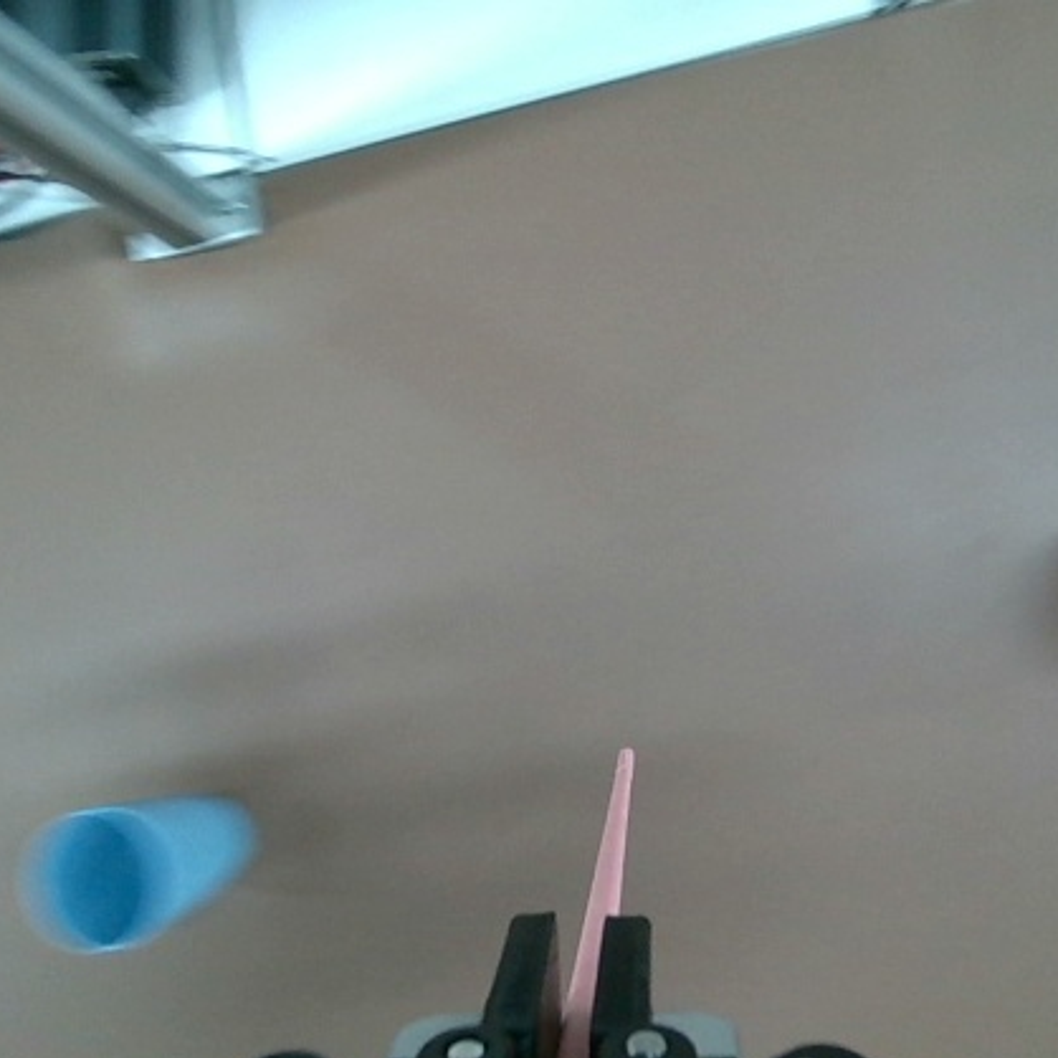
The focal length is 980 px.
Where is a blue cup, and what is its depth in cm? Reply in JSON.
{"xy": [112, 874], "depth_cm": 55.4}
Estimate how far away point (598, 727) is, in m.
0.579
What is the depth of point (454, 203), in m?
0.591
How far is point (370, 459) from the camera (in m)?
0.600
